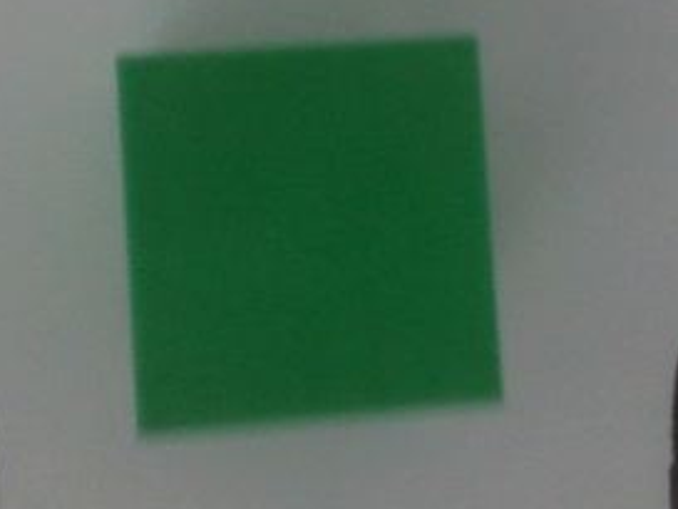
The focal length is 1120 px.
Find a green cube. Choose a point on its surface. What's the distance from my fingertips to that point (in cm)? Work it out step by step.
Where the fingertips would meet: at (342, 435), depth ≈ 11.9 cm
Green cube: at (306, 232), depth ≈ 15.3 cm
Ahead = object depth - fingertip depth = 15.3 - 11.9 = 3.4 cm
Right of the fingertips ≈ -0.4 cm
Down from the fingertips ≈ -1.9 cm
Distance = sqrt(ahead^2 + right^2 + down^2) = sqrt(3.4^2 + (-0.4)^2 + (-1.9)^2) = 3.9 cm
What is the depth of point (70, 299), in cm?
19.7
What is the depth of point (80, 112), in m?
0.197
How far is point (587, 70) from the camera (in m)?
0.208
